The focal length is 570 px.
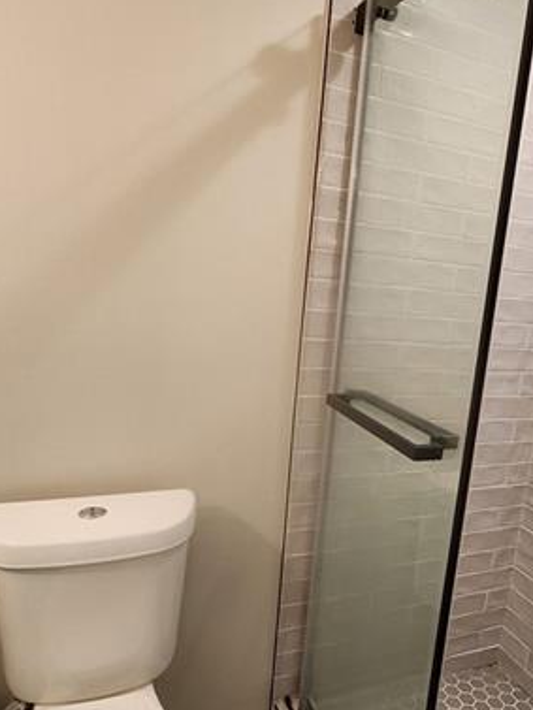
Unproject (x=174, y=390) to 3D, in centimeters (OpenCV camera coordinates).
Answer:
(-22, 9, 147)

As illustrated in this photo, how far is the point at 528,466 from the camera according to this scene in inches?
73.0

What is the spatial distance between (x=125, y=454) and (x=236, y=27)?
1042mm

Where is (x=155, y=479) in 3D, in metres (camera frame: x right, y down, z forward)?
(-0.27, 0.32, 1.49)

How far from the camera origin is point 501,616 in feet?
6.33

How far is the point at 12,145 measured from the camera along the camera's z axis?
1305 mm

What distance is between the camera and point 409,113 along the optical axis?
1.30m

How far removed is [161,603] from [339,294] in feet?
2.87

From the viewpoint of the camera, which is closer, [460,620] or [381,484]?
[381,484]

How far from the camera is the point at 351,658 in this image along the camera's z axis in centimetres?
143

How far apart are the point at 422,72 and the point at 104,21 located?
0.69m

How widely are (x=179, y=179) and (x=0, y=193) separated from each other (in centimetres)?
37

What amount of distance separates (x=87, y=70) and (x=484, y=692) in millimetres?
2170

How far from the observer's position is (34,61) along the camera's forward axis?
129 cm

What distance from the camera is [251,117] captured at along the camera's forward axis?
1415mm

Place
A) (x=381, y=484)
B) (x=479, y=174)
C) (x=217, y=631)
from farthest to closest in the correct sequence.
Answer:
(x=217, y=631) → (x=381, y=484) → (x=479, y=174)

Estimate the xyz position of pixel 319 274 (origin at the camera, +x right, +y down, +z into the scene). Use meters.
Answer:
(0.15, -0.21, 1.52)

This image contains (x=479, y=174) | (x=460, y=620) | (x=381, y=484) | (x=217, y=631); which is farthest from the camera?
(x=460, y=620)

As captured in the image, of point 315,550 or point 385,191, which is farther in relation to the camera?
point 315,550

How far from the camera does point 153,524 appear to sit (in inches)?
51.1

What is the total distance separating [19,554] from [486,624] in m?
1.57

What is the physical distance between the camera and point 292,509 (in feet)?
5.25

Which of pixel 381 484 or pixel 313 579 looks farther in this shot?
pixel 313 579
